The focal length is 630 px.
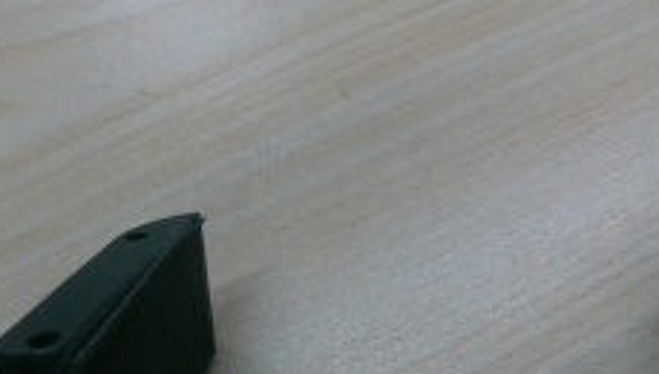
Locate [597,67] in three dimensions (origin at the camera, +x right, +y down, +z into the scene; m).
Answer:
(0.059, -0.026, 0.132)

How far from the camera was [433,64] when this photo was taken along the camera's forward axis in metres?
0.136

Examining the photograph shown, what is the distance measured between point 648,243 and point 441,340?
4.4 centimetres

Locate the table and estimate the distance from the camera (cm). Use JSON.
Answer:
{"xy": [404, 47], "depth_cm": 13.9}

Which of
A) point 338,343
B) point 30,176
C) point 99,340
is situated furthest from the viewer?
point 30,176

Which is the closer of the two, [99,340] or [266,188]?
[99,340]

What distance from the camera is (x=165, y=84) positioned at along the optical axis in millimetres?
139

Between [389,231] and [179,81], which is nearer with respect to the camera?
[389,231]

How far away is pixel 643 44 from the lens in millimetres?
134

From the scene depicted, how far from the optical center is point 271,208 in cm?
12.2

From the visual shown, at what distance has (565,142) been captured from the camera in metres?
0.124

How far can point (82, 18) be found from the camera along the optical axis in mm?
150

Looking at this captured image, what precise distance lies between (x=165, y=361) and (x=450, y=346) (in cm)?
4.9

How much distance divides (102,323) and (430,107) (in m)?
0.083

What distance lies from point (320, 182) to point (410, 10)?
0.162 feet

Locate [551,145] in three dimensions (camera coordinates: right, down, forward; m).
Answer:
(0.045, -0.009, 0.124)

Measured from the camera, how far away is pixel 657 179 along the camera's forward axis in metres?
0.118

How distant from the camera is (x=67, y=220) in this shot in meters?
0.125
